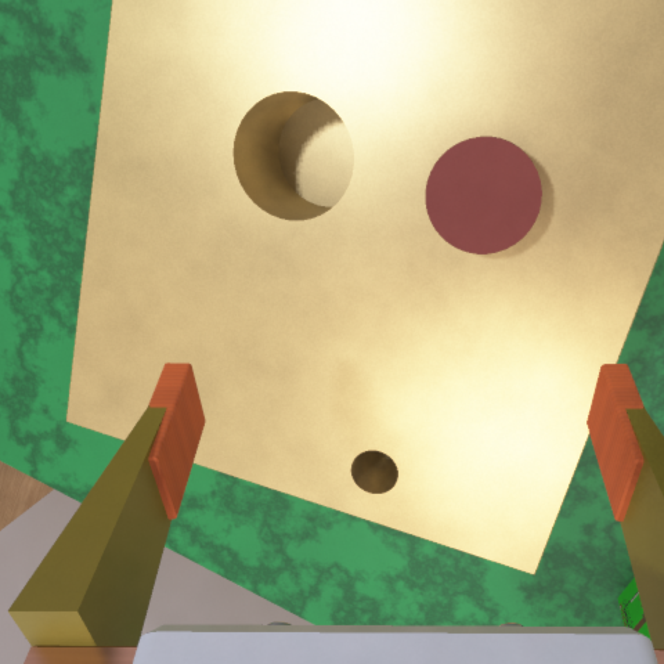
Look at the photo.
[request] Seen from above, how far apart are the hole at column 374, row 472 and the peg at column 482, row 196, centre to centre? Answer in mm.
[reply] 111 mm.
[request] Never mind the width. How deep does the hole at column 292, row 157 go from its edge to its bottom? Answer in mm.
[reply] 47 mm.
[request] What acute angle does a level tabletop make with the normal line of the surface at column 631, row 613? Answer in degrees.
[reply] 0 degrees.
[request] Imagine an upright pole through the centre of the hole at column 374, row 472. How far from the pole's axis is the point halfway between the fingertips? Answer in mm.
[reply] 66 mm.
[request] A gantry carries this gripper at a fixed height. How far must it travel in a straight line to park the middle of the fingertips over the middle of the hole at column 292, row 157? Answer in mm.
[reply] 72 mm.
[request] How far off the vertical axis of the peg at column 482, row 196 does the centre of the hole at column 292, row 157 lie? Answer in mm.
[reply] 66 mm.
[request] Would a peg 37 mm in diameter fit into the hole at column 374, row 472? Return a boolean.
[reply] False
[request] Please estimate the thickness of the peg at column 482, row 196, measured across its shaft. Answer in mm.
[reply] 36 mm.
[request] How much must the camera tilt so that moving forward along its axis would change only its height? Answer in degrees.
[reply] 22 degrees.
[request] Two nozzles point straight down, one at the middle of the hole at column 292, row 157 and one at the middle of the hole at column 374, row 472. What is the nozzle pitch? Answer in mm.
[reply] 119 mm.
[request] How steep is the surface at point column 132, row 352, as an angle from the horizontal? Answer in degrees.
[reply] 0 degrees.
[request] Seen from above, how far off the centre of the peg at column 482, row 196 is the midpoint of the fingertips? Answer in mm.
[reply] 46 mm.
